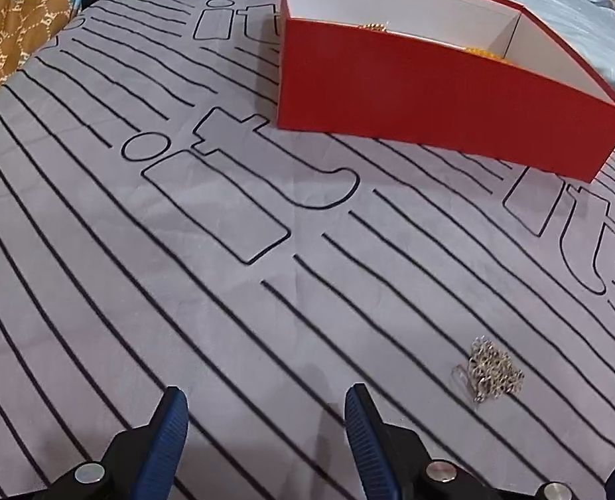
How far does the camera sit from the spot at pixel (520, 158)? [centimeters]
about 23.0 cm

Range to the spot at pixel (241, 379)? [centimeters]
about 13.5 cm

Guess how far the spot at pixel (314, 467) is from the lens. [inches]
about 4.7 in

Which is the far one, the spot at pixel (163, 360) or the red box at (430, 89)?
the red box at (430, 89)

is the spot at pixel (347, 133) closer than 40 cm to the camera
yes

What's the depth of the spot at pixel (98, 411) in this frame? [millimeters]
about 119 mm

